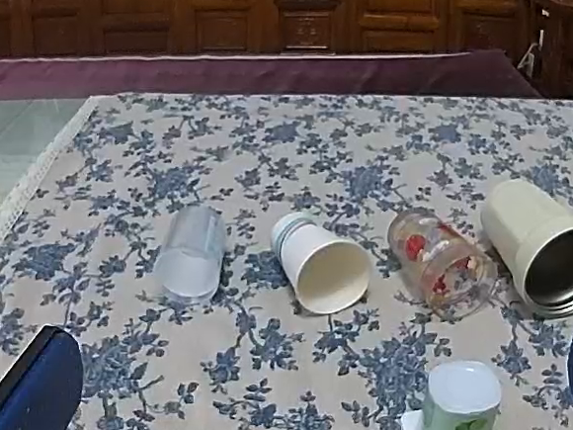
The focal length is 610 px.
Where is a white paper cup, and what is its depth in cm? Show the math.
Pixel: (325, 268)
Edges: (287, 276), (353, 242)
Size in pixels = sqrt((353 - 287)^2 + (276 - 242)^2) = 74 px
Actual size ≈ 6.2 cm
Distance from the camera = focal length * actual size / size in pixels = 610 * 6.2 / 74 = 51.1 cm
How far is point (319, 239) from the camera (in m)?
0.50
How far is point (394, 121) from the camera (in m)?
0.90
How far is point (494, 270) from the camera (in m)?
0.51
